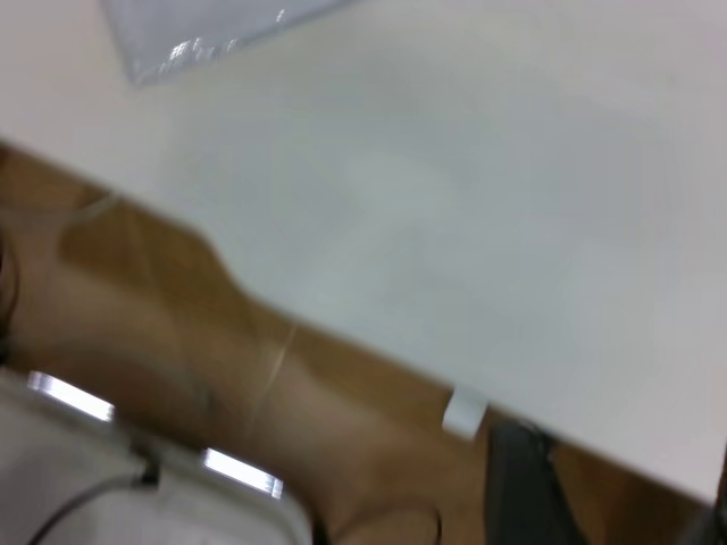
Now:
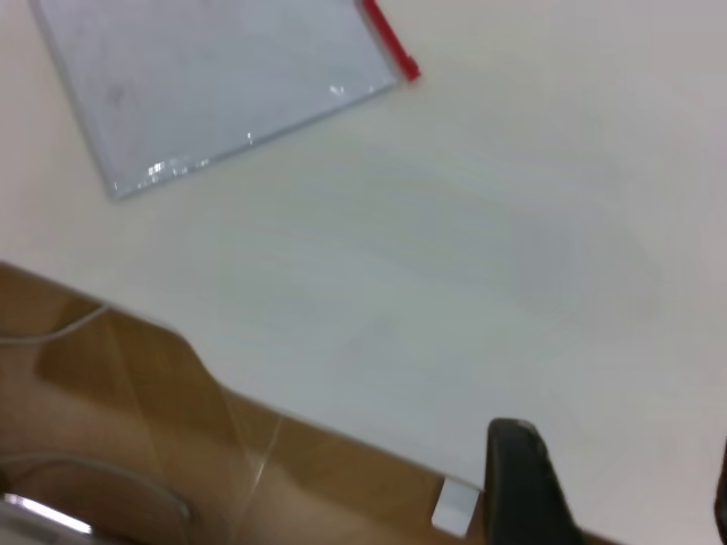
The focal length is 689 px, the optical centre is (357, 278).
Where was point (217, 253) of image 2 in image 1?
[244, 148]
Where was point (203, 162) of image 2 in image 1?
[231, 43]
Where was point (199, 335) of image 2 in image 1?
[224, 236]
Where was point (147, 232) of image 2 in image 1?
[169, 121]
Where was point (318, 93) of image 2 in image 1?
out of view
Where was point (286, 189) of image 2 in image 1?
[321, 80]
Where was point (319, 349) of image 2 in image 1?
[349, 257]
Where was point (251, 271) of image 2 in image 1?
[280, 170]
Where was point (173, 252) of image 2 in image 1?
[197, 145]
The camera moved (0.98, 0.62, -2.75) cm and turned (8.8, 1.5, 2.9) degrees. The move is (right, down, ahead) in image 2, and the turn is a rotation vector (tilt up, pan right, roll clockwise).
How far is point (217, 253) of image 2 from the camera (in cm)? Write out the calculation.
Same point in image 1: (244, 148)
Lens distortion: small
With the camera's turn undone = (244, 148) rotated by (-8.8, -1.5, -2.9) degrees = (224, 261)
Disparity in y = 261 - 253 = 8 px, too small to triangulate
Depth ≈ 47.2 cm
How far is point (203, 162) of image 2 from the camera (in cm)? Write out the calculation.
Same point in image 1: (231, 43)
Lens distortion: small
With the camera's turn undone = (231, 43) rotated by (-8.8, -1.5, -2.9) degrees = (209, 162)
Disparity in x = 209 - 203 = 6 px, too small to triangulate
Depth ≈ 49.0 cm
